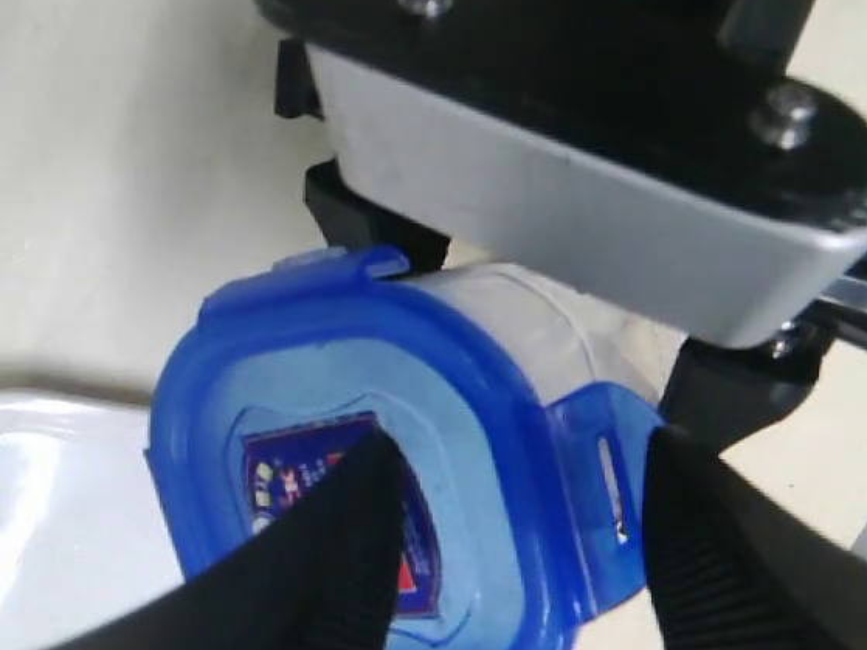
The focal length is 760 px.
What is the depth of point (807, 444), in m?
0.436
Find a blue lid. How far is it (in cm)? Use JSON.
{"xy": [307, 354], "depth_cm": 12.4}
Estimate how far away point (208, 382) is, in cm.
13.3
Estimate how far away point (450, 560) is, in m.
0.119
